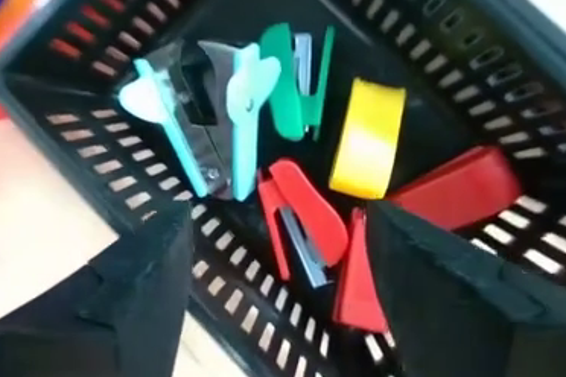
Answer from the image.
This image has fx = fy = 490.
Check whether the black basket at (x=534, y=149) lies right of the TCP. yes
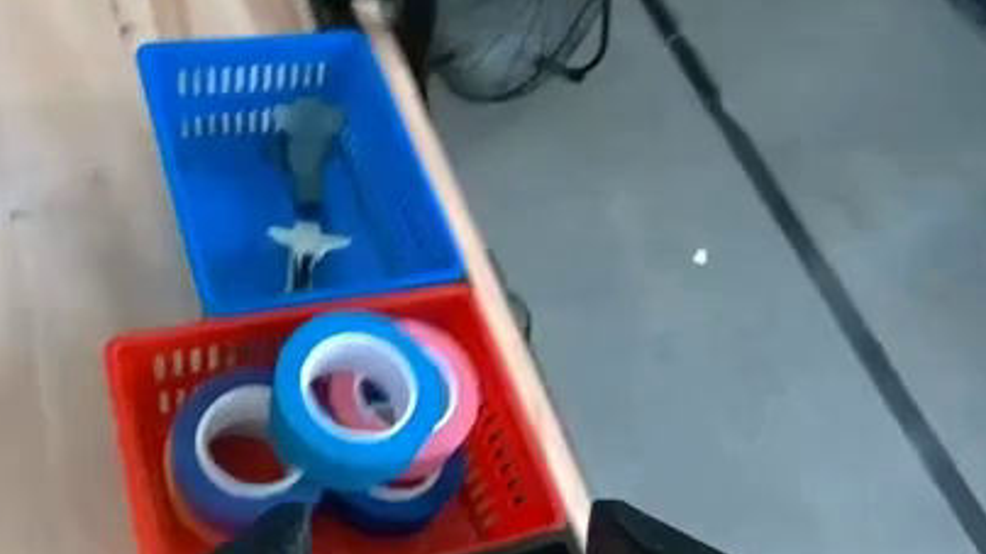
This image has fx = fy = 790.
Check whether the red basket at (x=140, y=374) lies right of the TCP. no
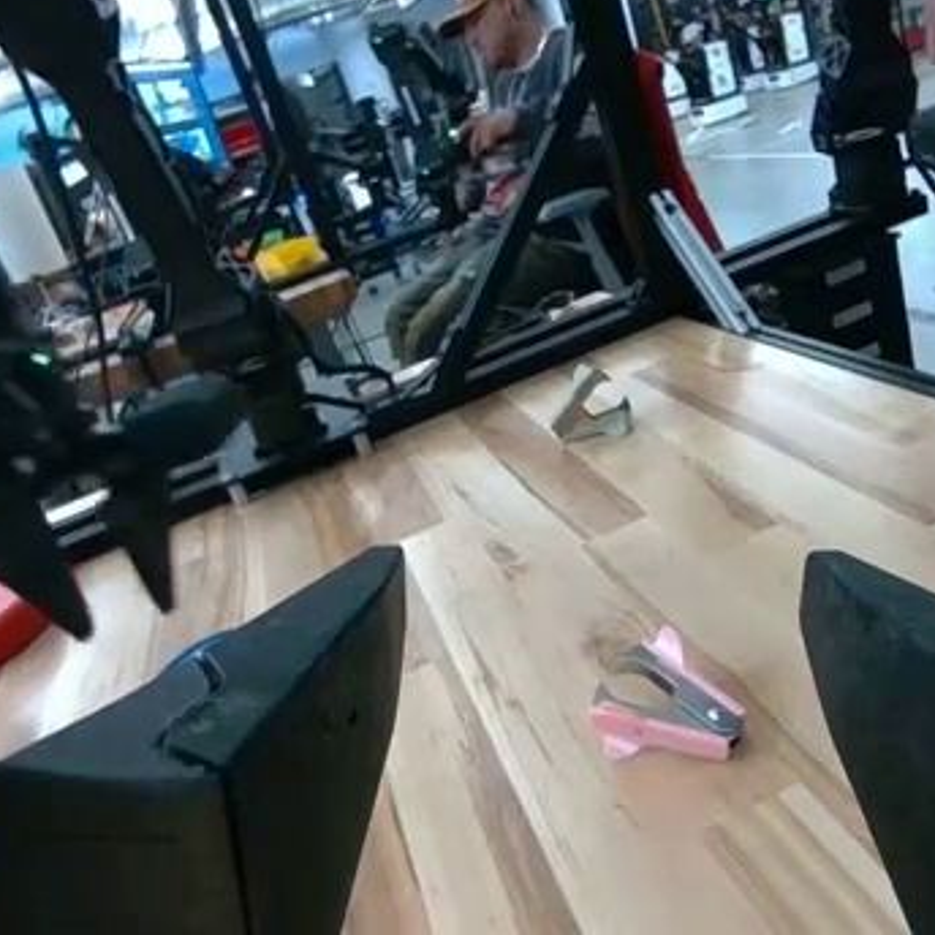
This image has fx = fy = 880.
Check whether the pink stapler remover at (x=672, y=705) lies right of the TCP. yes
